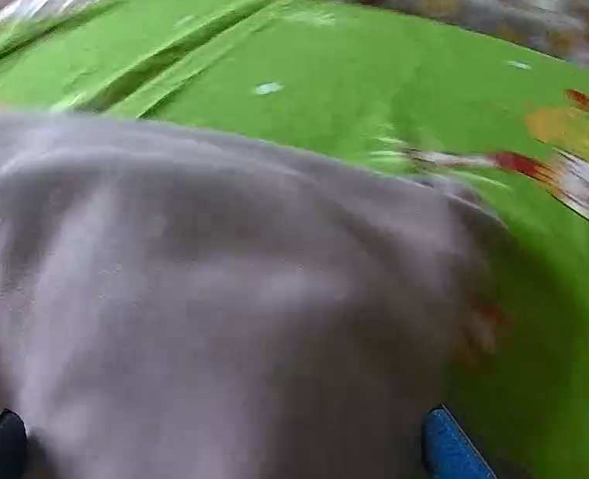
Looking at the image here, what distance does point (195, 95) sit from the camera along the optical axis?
0.27 m

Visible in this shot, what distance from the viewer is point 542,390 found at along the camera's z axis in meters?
0.14

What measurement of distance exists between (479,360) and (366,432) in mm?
62

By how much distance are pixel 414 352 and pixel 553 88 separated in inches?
9.85

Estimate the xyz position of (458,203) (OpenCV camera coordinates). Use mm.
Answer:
(55, -12, 154)

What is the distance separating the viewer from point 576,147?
0.23m

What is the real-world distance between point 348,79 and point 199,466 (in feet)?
0.80

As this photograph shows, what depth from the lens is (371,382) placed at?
4.44 inches

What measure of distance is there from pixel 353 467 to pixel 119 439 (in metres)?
0.05

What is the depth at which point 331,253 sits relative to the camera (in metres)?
0.13

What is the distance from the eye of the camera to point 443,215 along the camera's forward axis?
0.480ft

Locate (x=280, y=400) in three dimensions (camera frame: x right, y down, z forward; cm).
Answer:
(-0.3, 3.6, 10.3)

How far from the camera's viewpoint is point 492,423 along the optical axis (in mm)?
133

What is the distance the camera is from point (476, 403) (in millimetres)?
138

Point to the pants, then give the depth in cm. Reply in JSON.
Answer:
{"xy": [106, 355], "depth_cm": 10.3}

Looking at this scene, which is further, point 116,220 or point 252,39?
point 252,39

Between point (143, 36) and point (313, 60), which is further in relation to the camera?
point (143, 36)

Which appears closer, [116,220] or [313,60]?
[116,220]
